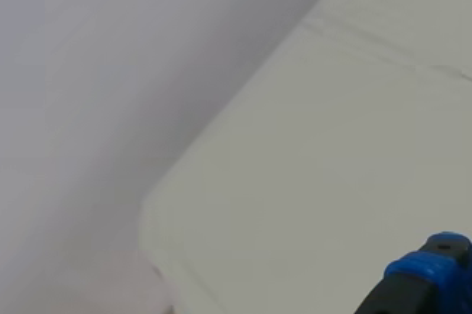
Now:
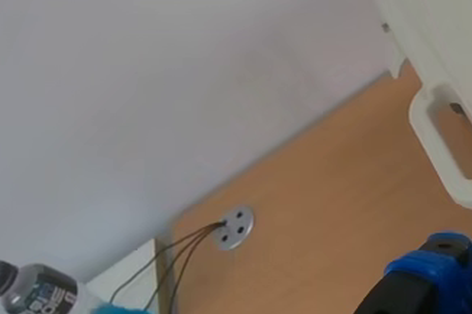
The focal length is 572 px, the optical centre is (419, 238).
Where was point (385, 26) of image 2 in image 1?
[159, 273]
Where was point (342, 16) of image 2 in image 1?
[124, 244]
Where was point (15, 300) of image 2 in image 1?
out of view
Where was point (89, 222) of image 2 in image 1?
out of view
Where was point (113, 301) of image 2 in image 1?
out of view
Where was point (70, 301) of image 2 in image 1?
out of view
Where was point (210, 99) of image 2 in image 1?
out of view
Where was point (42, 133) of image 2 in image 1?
out of view
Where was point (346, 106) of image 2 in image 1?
out of view
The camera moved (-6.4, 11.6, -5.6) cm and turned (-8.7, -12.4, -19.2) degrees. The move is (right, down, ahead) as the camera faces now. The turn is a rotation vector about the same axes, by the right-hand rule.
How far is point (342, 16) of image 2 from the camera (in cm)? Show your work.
In image 1: (124, 244)
Lens distortion: small
Without the rotation = (124, 244) rotated by (8.7, 12.4, 19.2) degrees = (288, 89)
Parallax in y = 89 - 16 = 73 px
Pixels from centre = 89 - 238 = -149 px
Depth = (focal length * move down - pixels from centre * move ahead) / parallax = (572 * 11.6 - (-149) * (-5.6)) / 73 = (6635.2 - 834.4) / 73 = 5800.8 / 73 = 79.5 cm
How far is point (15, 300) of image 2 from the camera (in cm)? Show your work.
In image 1: out of view, so can't triangulate
Estimated depth ~ 65.4 cm
